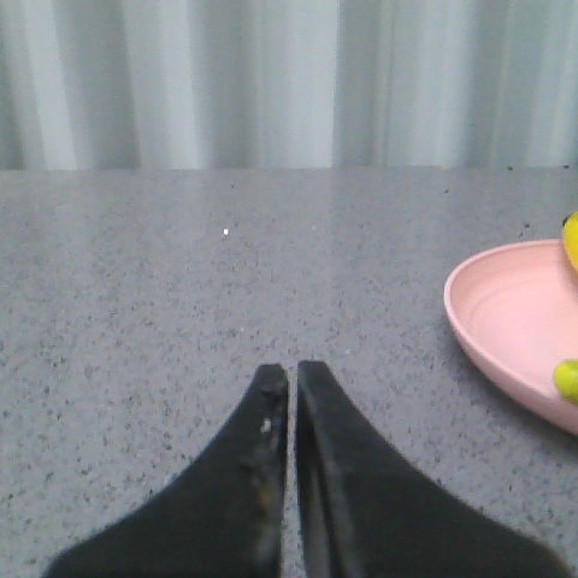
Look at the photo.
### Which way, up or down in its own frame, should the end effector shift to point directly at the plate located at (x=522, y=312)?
Down

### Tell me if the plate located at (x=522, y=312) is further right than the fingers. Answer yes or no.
Yes

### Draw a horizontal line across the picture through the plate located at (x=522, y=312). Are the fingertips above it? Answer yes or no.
No

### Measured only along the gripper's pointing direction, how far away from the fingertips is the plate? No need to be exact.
Roughly 0.22m

